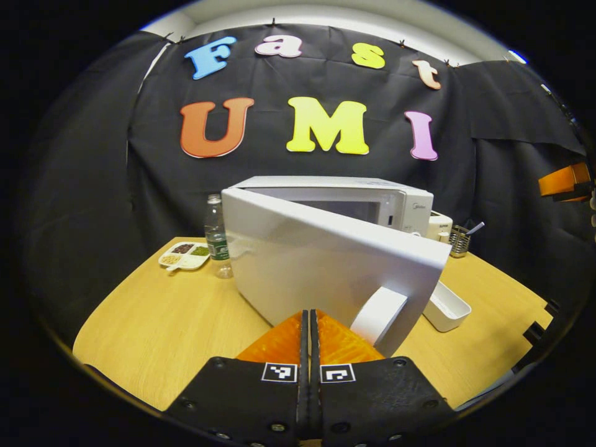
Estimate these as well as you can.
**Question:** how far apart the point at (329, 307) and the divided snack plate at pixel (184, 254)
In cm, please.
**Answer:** 50.3 cm.

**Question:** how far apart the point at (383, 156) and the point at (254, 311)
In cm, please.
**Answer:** 80.9 cm.

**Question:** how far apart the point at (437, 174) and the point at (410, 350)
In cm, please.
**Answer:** 90.2 cm.

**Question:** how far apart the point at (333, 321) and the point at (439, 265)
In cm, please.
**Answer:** 8.0 cm.

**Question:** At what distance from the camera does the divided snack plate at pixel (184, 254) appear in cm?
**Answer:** 51.1 cm.

